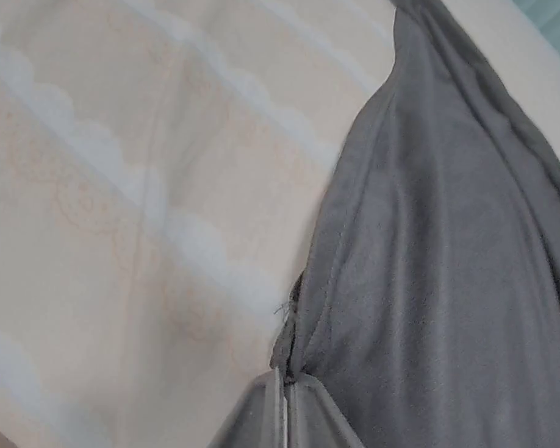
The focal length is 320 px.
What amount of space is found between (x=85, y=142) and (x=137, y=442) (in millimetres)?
105

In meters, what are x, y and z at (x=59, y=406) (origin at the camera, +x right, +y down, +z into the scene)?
(-0.068, 0.057, 0.078)

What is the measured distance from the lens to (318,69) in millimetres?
170

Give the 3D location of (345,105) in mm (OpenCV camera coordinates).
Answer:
(36, -66, 167)

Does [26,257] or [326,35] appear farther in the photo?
[326,35]

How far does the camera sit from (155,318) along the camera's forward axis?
96mm

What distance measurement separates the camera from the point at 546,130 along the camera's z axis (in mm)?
325

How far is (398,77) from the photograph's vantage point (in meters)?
0.198

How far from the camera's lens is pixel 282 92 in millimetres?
152

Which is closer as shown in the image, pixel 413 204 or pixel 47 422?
pixel 47 422

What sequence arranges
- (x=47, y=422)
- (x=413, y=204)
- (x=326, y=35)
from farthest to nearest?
(x=326, y=35) > (x=413, y=204) > (x=47, y=422)

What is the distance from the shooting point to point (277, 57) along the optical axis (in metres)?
0.160

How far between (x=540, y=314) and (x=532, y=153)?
0.167m

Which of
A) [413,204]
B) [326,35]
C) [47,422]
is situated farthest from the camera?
[326,35]

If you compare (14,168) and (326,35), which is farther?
(326,35)

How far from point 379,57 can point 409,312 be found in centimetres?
17.4

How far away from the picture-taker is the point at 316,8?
19.6 cm

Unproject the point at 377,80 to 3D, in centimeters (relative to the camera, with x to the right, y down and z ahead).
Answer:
(6.4, -9.4, 19.0)

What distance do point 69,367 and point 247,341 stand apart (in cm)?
5.8

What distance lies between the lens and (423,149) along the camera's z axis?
16.3cm

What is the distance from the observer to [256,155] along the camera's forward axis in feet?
0.434

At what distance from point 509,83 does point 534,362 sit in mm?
326

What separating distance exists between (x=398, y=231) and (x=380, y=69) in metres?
0.123
